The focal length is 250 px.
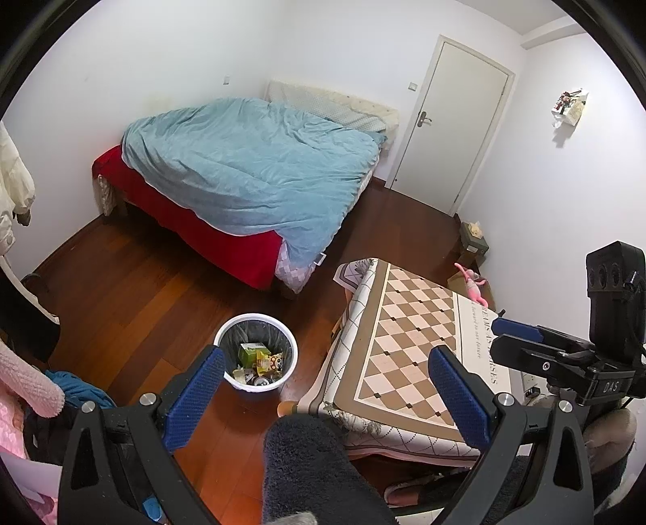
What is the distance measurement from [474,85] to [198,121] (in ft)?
8.86

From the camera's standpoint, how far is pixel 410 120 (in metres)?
2.21

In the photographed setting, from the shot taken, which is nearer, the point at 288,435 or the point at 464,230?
the point at 288,435

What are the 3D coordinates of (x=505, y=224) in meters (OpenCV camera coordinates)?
(1.416, -0.390, 1.535)

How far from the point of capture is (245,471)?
59.8 cm

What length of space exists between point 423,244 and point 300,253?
4.836ft

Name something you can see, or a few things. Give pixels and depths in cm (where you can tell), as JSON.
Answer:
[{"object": "green carton", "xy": [250, 350], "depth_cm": 75.0}, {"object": "can", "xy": [263, 382]}, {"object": "yellow snack packet", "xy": [271, 361], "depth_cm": 73.8}, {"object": "low table", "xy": [416, 343], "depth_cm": 61.9}, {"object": "white trash bin", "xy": [226, 330], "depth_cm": 69.3}, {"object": "blue duvet", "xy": [250, 170], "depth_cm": 87.8}]

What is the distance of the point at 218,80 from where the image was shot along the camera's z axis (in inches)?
62.76

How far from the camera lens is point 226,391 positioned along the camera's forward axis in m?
0.79

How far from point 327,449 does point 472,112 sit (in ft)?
9.95

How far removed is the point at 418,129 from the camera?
2244mm

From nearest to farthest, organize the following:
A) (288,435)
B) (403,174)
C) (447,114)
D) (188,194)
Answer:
(288,435) → (188,194) → (447,114) → (403,174)

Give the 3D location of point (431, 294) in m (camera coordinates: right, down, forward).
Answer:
(0.364, 0.067, 0.790)

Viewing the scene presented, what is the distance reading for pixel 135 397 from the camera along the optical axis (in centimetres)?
63.8

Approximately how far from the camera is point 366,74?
78.45 inches

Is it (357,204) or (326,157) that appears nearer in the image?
(326,157)

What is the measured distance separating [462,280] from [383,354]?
3.660 ft

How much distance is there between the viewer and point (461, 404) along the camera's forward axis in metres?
0.08
